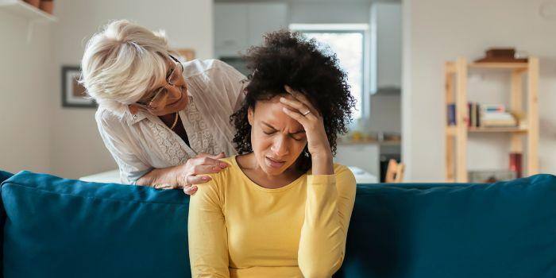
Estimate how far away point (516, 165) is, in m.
4.766
